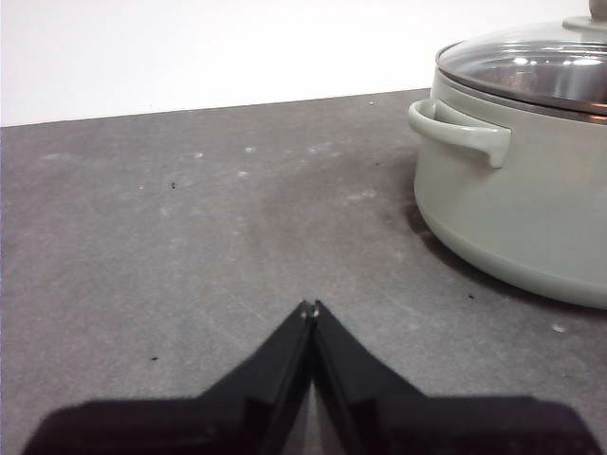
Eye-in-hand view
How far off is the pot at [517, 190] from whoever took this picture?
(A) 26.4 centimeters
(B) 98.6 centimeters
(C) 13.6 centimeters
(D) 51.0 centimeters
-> (A)
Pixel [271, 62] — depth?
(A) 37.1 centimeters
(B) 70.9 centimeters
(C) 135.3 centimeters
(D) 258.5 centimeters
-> (B)
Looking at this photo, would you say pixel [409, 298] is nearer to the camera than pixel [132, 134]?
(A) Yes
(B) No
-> (A)
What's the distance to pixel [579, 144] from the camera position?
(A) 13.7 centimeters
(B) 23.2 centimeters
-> (B)
